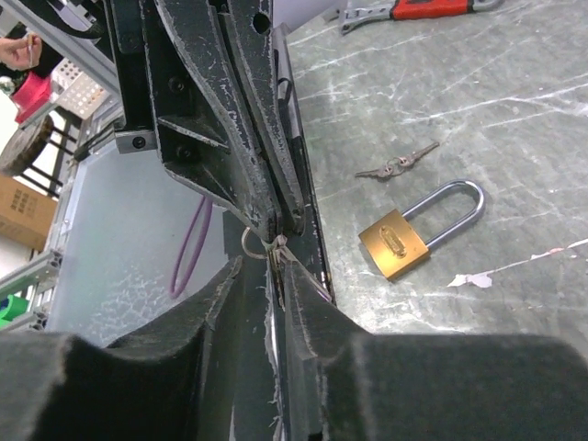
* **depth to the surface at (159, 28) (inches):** 6.1
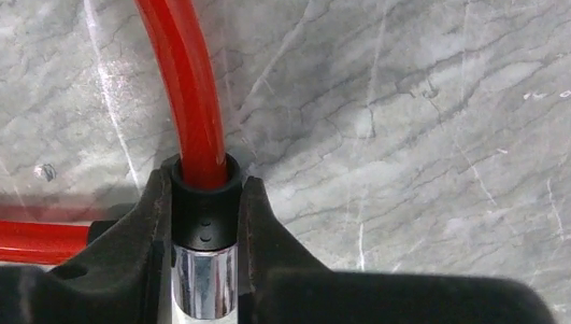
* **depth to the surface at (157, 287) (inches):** 3.0
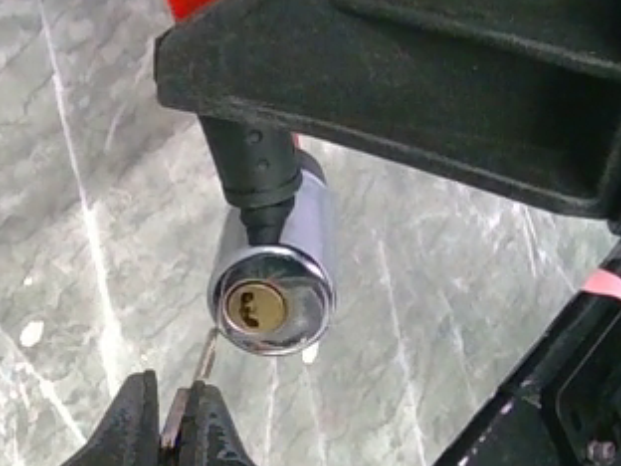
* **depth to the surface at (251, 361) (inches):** 11.5
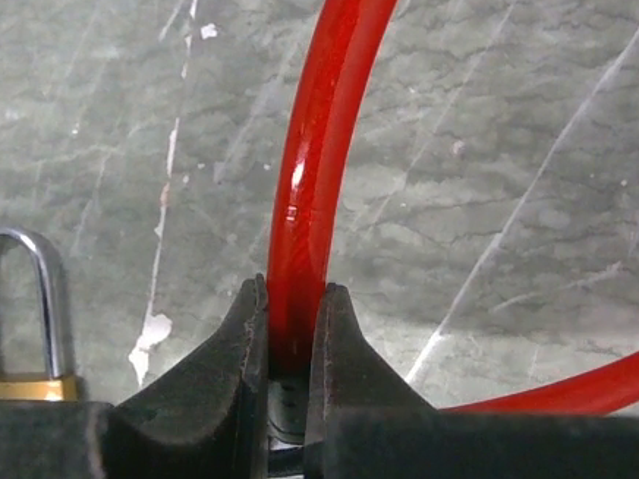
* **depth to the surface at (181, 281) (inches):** 10.5
